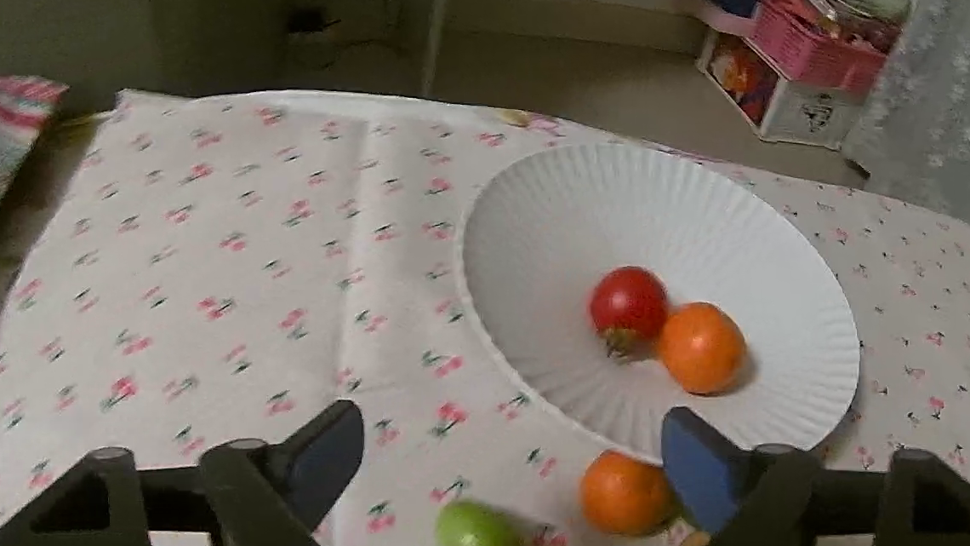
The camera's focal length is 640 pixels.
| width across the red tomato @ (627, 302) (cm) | 4 |
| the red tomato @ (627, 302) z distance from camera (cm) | 29 |
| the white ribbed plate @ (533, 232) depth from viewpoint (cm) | 32 |
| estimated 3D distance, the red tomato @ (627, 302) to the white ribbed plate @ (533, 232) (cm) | 6 |
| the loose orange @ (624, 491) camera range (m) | 0.23 |
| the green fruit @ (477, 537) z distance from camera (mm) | 213 |
